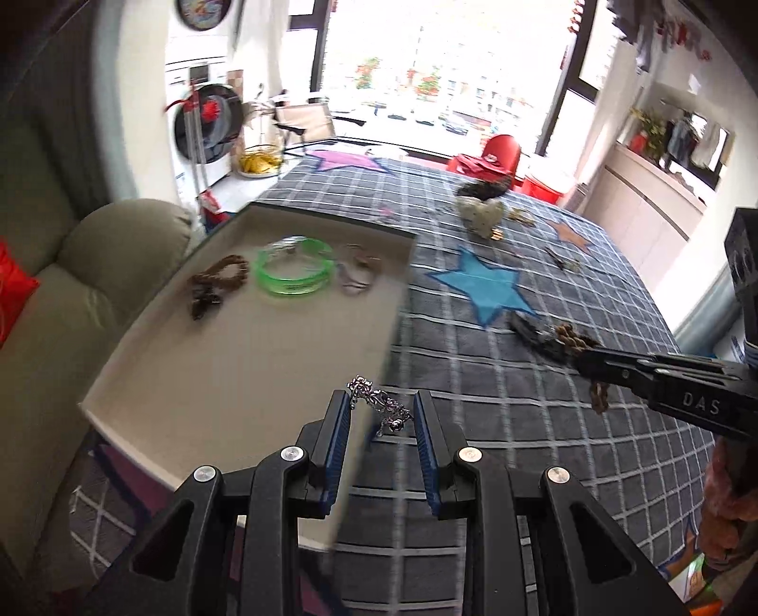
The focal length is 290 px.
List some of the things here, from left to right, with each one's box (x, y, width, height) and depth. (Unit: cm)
1. beige tray: [81, 204, 334, 344], 19.3 cm
2. green bracelet: [255, 236, 79, 59], 29.5 cm
3. folding chair: [274, 102, 92, 55], 137.3 cm
4. white vase: [455, 196, 49, 43], 37.4 cm
5. red plastic chair: [481, 135, 41, 42], 151.1 cm

